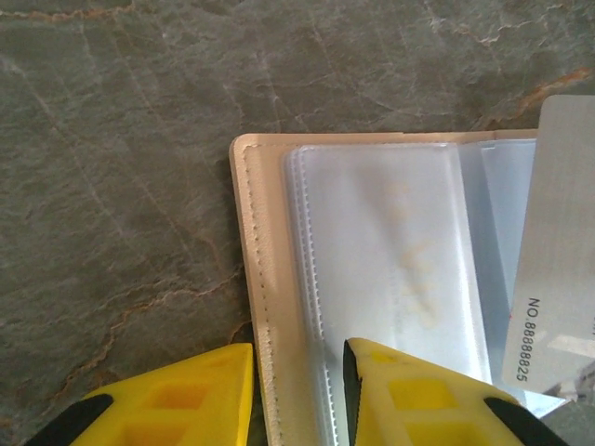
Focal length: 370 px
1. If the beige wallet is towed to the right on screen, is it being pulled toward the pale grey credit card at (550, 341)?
yes
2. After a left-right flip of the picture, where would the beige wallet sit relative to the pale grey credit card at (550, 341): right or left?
right
